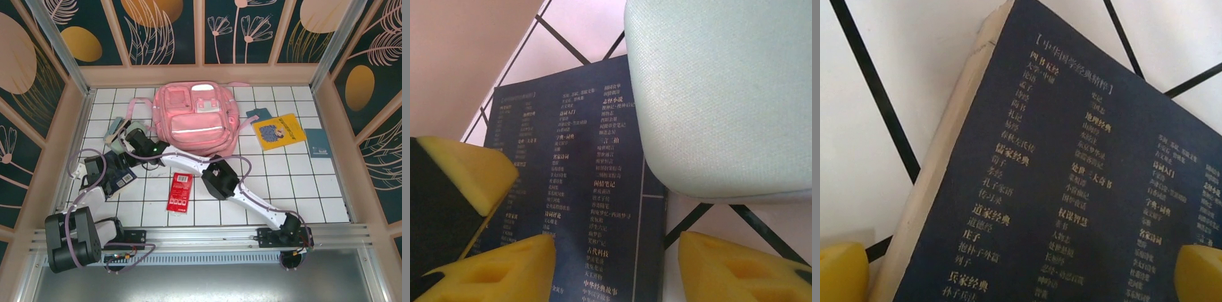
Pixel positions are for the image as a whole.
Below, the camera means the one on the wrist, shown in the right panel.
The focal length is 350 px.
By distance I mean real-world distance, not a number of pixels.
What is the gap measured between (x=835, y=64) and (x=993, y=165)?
5.4 centimetres

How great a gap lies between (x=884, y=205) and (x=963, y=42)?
0.057 meters

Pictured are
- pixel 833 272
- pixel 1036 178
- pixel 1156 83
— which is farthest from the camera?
pixel 1156 83

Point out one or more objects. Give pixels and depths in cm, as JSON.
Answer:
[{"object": "book", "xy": [1073, 186], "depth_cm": 10.7}]

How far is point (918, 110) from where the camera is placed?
107 mm

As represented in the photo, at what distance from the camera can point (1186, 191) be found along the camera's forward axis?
13.1cm

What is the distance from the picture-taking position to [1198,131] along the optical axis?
138 mm

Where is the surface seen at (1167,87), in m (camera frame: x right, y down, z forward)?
(0.064, -0.028, 0.153)

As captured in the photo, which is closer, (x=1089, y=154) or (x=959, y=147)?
(x=959, y=147)

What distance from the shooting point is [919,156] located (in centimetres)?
10.5

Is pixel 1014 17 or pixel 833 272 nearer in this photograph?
pixel 833 272

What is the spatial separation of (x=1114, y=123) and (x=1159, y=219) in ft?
0.121

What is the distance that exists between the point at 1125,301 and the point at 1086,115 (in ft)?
0.194

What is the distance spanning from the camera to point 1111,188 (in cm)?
11.4

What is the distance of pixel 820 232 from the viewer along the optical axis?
92mm

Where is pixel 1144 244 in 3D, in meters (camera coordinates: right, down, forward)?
(0.041, 0.031, 0.119)

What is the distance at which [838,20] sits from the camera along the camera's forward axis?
0.099m

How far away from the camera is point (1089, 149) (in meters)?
0.112
